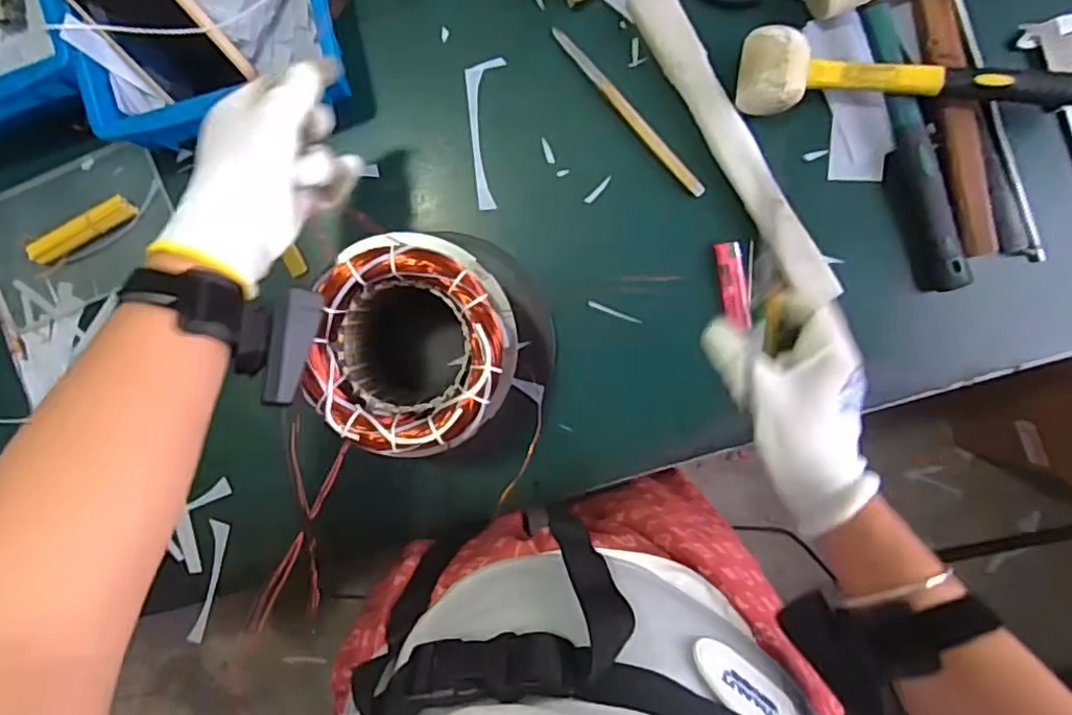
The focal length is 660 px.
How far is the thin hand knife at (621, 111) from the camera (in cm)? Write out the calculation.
Edge pixels: (552, 27), (700, 196)
Real size across the view ≈ 18.8 cm
Size in pixels = √((700 − 552)² + (196 − 27)²) = 225 px
Distance = focal length × real size ÷ size in pixels = 660 × 18.8 ÷ 225 = 55.1 cm
